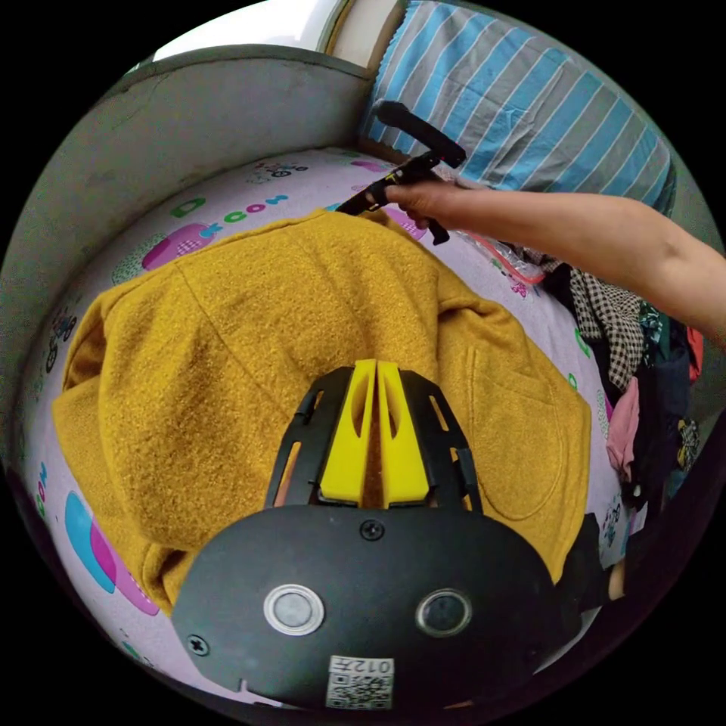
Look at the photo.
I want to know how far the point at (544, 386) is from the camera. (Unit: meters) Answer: 0.276 meters.
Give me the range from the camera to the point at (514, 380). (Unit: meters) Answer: 0.271 meters.
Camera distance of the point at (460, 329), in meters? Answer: 0.283 meters.
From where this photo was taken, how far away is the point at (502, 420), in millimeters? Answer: 241 millimeters.
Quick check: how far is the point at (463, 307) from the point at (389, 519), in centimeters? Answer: 30.6 centimeters.
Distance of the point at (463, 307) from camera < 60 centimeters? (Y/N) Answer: Y.
